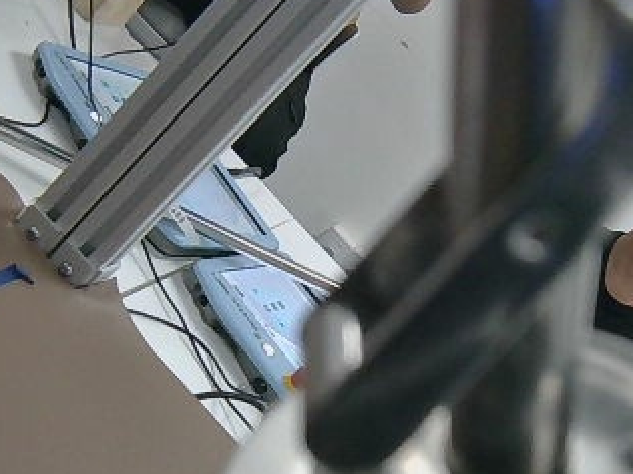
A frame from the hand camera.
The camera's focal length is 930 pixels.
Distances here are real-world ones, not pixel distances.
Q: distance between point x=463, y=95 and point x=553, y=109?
0.5 inches
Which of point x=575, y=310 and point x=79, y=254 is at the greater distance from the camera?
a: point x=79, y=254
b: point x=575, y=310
a: point x=79, y=254
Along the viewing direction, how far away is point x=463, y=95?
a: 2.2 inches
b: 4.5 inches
b: 4.5 inches
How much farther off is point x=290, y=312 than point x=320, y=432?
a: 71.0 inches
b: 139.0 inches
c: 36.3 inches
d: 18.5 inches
c: 36.3 inches
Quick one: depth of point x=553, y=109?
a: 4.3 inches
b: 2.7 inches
a: 4.3 inches
